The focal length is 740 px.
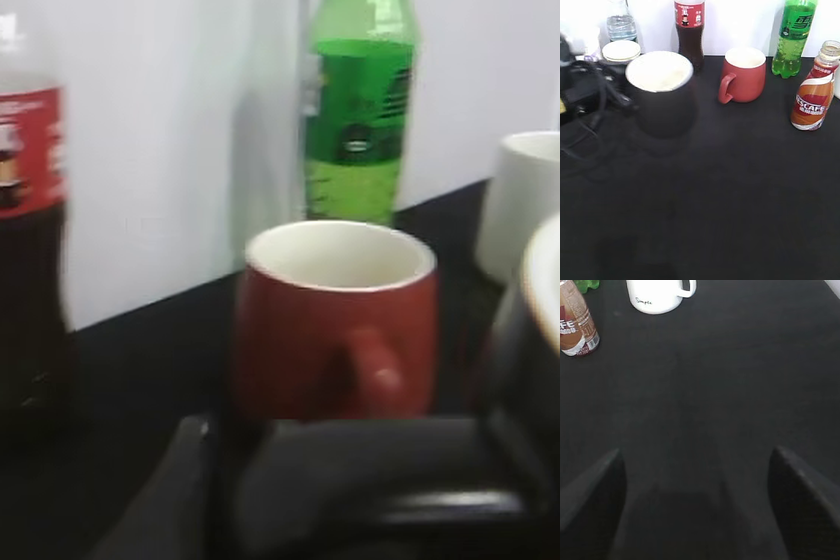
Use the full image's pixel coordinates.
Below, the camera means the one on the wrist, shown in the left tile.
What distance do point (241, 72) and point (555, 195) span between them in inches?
8.05

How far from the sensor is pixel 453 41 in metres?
0.623

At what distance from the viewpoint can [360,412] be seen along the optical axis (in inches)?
11.03

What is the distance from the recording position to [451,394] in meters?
0.373

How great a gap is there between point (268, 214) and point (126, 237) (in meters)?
0.123

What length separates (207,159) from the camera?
461 millimetres

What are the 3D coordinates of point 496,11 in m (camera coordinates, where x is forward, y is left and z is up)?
(0.661, -0.186, 0.232)

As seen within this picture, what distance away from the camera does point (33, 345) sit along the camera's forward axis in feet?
0.979

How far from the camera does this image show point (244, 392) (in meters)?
0.320

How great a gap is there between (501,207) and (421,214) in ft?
0.446

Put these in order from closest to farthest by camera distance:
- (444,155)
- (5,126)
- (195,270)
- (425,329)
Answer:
(5,126), (425,329), (195,270), (444,155)

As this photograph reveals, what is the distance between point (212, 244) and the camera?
1.596 feet

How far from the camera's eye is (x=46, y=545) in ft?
0.867

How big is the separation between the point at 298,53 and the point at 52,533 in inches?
13.51

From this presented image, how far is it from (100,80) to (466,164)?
0.412 m

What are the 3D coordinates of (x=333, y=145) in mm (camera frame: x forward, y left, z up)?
(414, -29, 74)

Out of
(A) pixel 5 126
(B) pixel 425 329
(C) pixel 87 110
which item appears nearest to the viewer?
(A) pixel 5 126

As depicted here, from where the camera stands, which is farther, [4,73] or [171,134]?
[171,134]

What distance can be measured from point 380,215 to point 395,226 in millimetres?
162

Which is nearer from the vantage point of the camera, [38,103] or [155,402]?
[38,103]

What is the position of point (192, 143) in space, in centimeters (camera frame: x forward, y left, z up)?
(44.7, 5.3, 8.3)

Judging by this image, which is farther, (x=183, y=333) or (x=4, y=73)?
(x=183, y=333)

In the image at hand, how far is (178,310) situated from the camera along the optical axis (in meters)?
0.441
